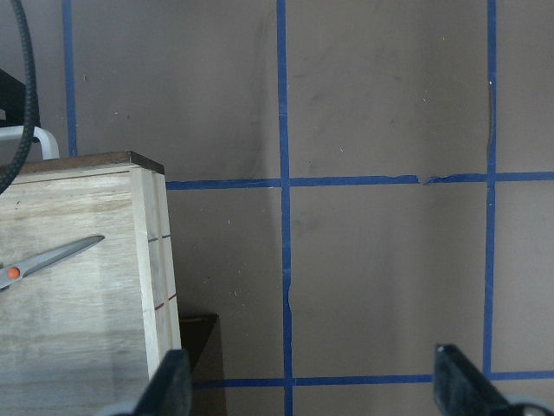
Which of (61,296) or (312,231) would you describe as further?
(312,231)

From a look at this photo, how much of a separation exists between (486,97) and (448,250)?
18.1 cm

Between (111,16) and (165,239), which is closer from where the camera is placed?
(165,239)

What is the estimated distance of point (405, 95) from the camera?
0.458 m

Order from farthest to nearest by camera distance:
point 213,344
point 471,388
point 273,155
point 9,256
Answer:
1. point 273,155
2. point 213,344
3. point 9,256
4. point 471,388

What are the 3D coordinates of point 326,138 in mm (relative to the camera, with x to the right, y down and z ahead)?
(56, -82, 463)

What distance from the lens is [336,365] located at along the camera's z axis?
19.04 inches

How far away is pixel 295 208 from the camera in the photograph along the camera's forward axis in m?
0.469

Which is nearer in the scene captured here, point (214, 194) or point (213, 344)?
point (213, 344)

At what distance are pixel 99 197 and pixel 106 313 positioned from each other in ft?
0.341

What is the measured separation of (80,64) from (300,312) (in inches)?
15.11

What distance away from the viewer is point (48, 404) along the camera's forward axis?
1.147 ft

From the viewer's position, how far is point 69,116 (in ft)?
1.515

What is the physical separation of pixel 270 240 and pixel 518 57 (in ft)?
1.151

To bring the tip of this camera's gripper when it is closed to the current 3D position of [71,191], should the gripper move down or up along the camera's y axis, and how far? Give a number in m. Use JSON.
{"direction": "up", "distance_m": 0.074}

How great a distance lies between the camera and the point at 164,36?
17.88 inches

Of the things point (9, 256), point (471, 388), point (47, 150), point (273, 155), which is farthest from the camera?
point (273, 155)

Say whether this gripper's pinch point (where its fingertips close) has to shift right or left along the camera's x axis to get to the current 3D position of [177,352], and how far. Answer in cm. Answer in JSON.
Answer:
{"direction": "left", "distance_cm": 4.7}

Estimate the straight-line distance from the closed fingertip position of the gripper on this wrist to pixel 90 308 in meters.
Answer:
0.266

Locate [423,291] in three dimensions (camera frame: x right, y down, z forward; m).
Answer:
(0.173, 0.097, 0.476)

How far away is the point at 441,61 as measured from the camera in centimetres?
45.5

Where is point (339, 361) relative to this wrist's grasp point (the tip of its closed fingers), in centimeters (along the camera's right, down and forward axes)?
(6.2, 12.5, 32.3)

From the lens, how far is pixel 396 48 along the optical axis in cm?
45.4

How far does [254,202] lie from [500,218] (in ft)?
0.949

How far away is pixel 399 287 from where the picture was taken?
0.476m

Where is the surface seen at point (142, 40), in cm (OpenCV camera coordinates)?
(-15.4, -19.2, 45.5)

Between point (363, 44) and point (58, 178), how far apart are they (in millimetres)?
347
